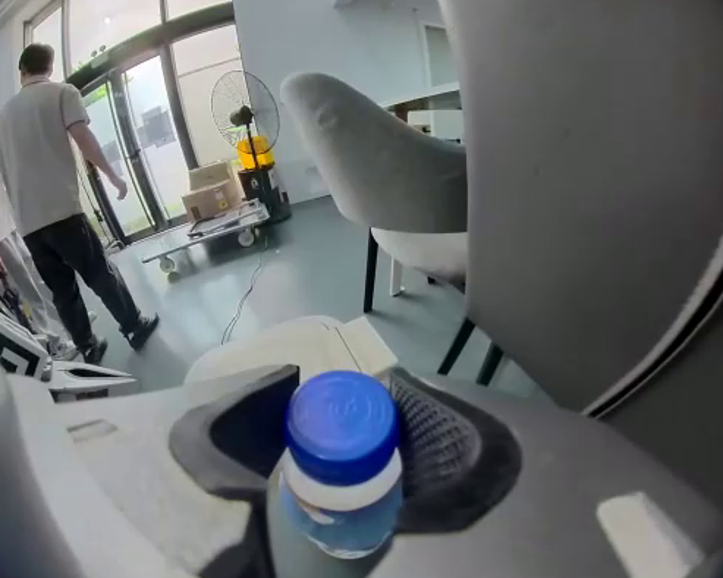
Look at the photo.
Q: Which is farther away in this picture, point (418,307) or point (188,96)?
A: Point (188,96).
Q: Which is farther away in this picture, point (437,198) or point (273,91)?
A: Point (273,91).
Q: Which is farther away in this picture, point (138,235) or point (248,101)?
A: Point (138,235).
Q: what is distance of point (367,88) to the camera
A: 2.13 meters.
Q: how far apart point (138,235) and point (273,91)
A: 2.77 meters.
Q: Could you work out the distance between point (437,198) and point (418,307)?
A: 0.70 meters.
